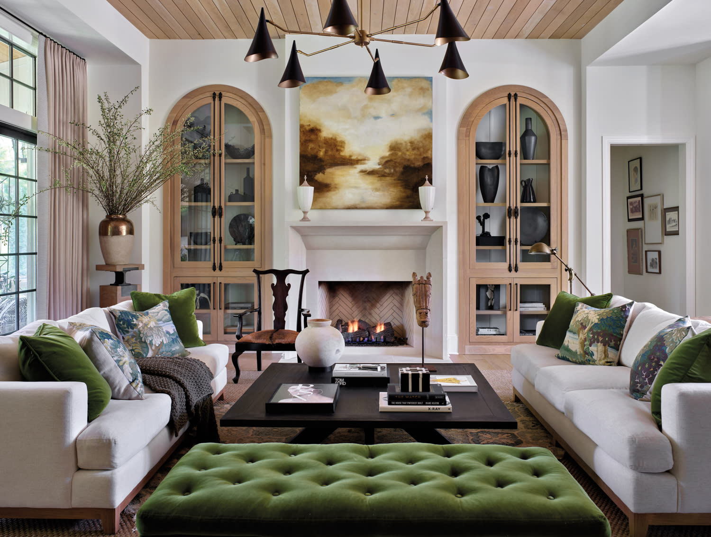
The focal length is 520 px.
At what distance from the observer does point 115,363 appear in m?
2.35

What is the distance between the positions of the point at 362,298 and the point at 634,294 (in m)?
3.41

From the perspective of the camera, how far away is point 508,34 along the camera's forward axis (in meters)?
5.14

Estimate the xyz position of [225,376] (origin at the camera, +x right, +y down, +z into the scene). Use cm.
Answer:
(-92, 77, 366)

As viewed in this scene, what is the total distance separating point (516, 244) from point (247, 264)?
9.12 ft

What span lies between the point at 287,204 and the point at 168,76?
6.00 ft

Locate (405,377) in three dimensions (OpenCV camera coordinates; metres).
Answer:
(0.23, 0.50, 2.36)

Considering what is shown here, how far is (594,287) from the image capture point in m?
5.20

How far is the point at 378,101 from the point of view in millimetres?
5188

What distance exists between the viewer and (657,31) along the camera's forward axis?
14.2 feet

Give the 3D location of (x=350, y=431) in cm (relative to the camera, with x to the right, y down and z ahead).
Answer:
(-3, 96, 303)

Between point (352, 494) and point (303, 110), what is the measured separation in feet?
14.2

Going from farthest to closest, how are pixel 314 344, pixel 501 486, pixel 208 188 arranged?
pixel 208 188 > pixel 314 344 > pixel 501 486

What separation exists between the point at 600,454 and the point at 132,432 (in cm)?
190

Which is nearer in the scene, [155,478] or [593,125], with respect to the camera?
[155,478]

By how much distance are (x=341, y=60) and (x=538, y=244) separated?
282cm

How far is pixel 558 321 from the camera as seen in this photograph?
3.51 metres

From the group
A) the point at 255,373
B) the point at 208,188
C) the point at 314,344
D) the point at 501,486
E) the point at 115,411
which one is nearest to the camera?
the point at 501,486

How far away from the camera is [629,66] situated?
16.8 feet

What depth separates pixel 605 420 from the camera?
2080 millimetres

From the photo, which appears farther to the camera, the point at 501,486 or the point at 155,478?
the point at 155,478

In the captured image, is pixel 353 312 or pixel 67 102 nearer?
pixel 67 102

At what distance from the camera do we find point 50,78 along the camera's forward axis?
14.4ft
